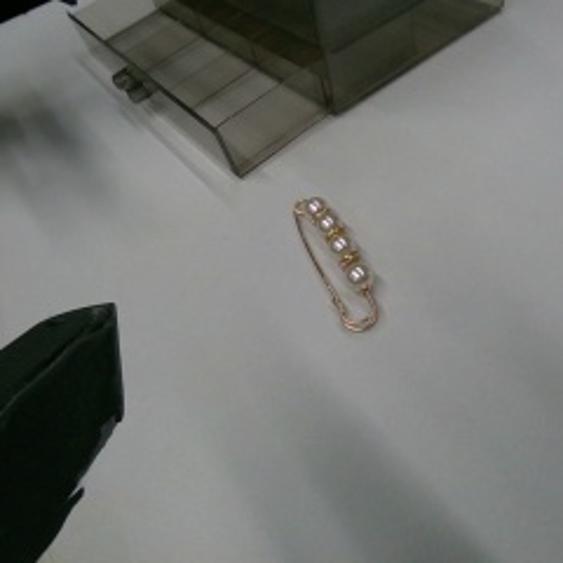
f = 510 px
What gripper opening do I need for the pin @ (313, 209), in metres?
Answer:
0.019 metres
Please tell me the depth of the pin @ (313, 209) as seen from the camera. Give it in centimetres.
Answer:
22.8 centimetres
